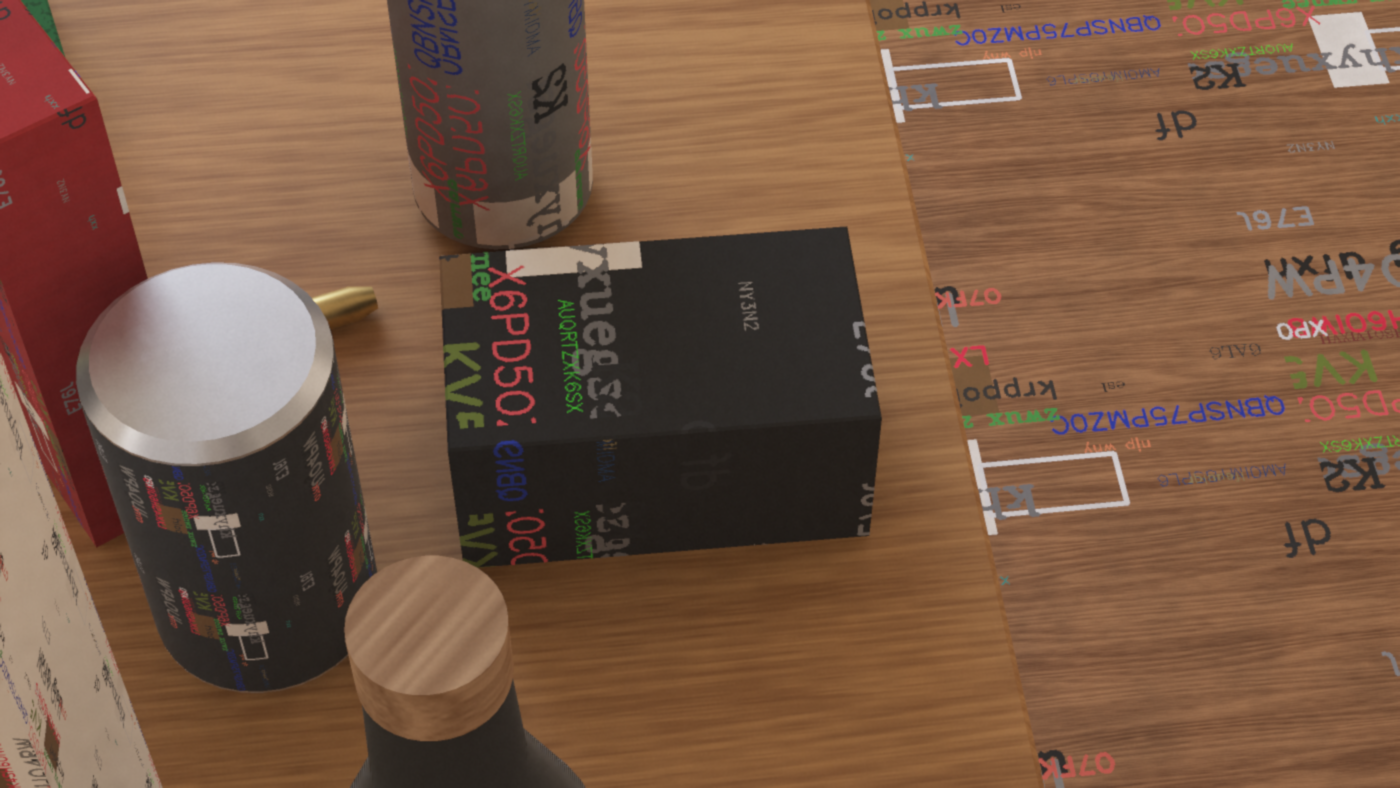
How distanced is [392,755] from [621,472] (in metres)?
0.242

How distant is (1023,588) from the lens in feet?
5.276

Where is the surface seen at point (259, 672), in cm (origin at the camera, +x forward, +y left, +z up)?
(68.2, 12.5, -7.9)

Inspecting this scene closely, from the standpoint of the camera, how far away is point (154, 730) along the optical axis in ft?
2.259

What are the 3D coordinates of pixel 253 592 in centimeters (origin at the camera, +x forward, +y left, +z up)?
(65.0, 12.1, -5.4)

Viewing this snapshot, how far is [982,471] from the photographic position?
1.666 metres

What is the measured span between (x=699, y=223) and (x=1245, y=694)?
87.1 centimetres

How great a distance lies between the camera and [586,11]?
2.842ft

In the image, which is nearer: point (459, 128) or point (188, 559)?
point (188, 559)

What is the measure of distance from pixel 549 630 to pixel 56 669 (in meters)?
0.255

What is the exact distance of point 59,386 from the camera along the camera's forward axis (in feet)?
2.185

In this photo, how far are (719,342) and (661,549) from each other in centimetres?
7.0

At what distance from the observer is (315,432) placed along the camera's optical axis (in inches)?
24.35

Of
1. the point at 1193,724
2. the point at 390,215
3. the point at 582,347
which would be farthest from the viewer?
the point at 1193,724

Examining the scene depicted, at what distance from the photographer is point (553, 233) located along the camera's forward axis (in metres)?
0.793

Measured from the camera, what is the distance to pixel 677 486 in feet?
2.289

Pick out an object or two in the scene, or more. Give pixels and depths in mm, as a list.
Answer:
- can [231,470]: 605 mm
